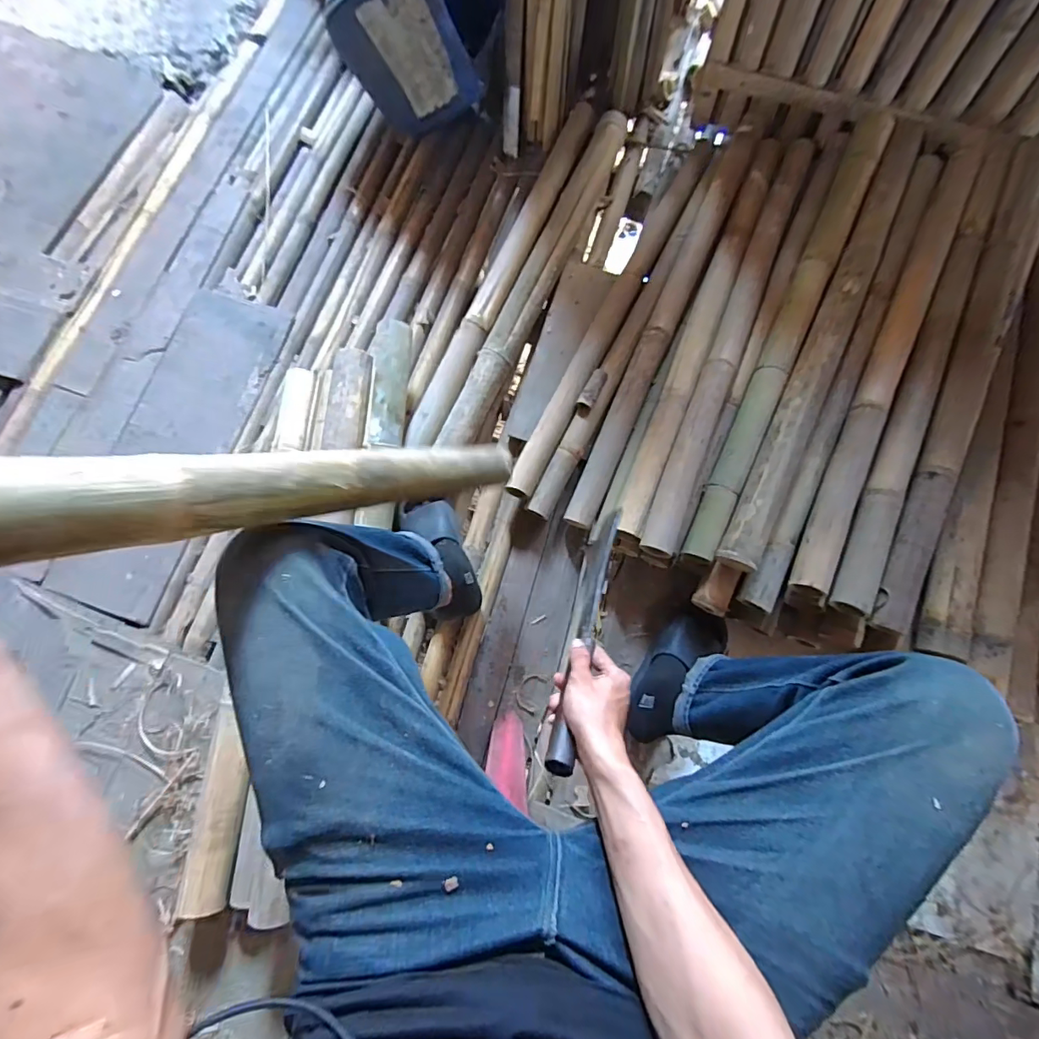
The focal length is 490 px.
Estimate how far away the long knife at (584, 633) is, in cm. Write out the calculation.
Edges: (605, 517), (556, 776)
Actual size across the view ≈ 34.2 cm
Apparent size = √((605 - 556)² + (776 - 517)²) = 264 px
Distance from the camera = focal length · actual size / apparent size = 490 · 34.2 / 264 = 63.5 cm
